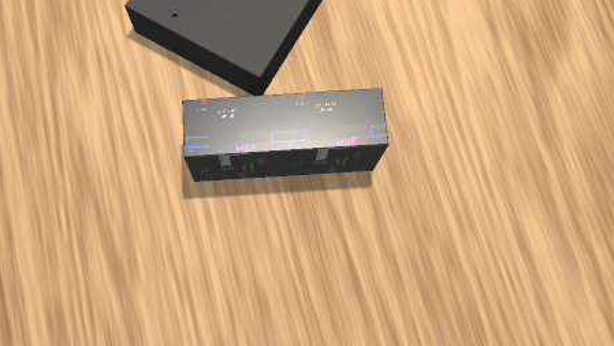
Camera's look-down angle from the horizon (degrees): 72 deg
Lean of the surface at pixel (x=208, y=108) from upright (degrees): 90 deg
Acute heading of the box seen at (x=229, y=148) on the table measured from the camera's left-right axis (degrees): 5 deg
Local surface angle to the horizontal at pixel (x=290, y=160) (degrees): 90 deg
